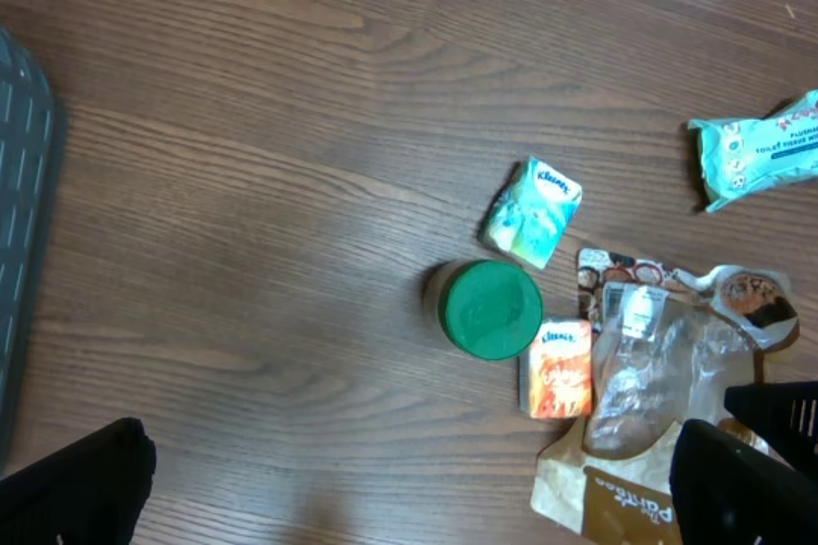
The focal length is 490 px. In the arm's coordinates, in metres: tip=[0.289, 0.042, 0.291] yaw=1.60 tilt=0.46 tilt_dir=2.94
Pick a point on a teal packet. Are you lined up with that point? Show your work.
Teal packet: pixel (761, 153)
Where the gripper would land: (346, 314)
Error right in the image ≈ 0.329 m
Error up in the image ≈ 0.132 m
Image right, in the arm's axes = (cos(yaw), sin(yaw)) = (cos(1.60), sin(1.60)) = (-0.029, 1.000)
Image up, in the arm's axes = (-sin(yaw), cos(yaw)) = (-1.000, -0.029)
Move = error right * image right + error up * image up = 0.329 * (-0.029, 1.000) + 0.132 * (-1.000, -0.029) = (-0.142, 0.325) m
Target = tip + move = (0.289, 0.042) + (-0.142, 0.325) = (0.147, 0.367) m
Length of the move = sqrt((-0.142)^2 + 0.325^2) = 0.355 m
Lined up (within 0.02 m)? 0.355 >= 0.02, so no
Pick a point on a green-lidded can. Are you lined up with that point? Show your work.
Green-lidded can: pixel (485, 305)
Where the gripper would land: (346, 314)
Error right in the image ≈ 0.086 m
Error up in the image ≈ 0.013 m
Image right, in the arm's axes = (cos(yaw), sin(yaw)) = (cos(1.60), sin(1.60)) = (-0.029, 1.000)
Image up, in the arm's axes = (-sin(yaw), cos(yaw)) = (-1.000, -0.029)
Move = error right * image right + error up * image up = 0.086 * (-0.029, 1.000) + 0.013 * (-1.000, -0.029) = (-0.015, 0.086) m
Target = tip + move = (0.289, 0.042) + (-0.015, 0.086) = (0.274, 0.128) m
Length of the move = sqrt((-0.015)^2 + 0.086^2) = 0.087 m
Lined up (within 0.02 m)? 0.087 >= 0.02, so no
